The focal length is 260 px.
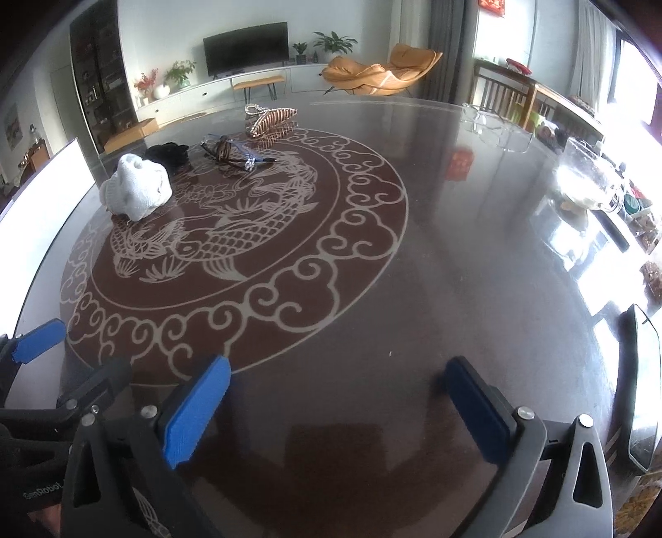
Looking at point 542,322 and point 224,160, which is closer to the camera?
point 542,322

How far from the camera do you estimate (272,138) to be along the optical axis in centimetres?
26.8

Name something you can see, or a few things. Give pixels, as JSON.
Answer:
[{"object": "round glass table", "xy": [455, 257]}, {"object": "glasses", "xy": [236, 155]}]

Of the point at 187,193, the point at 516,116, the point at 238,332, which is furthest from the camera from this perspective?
the point at 516,116

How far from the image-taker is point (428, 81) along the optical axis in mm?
1793

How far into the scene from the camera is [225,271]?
14.6 centimetres

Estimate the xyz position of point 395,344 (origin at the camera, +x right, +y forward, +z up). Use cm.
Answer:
(2.9, 11.9, -2.9)

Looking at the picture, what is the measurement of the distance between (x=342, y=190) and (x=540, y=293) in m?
0.170

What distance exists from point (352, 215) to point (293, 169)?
87mm

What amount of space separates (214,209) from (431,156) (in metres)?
0.228

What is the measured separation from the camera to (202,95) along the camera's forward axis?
184.0 cm

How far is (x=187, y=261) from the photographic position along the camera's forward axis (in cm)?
15.1

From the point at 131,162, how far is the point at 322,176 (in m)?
0.177

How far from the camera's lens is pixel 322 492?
0.258 ft

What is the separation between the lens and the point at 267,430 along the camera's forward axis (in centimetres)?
9.5

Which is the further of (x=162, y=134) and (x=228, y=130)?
(x=162, y=134)

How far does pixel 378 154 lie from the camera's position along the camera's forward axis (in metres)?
0.237

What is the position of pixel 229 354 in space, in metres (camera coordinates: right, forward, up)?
(-0.052, 0.115, -0.035)
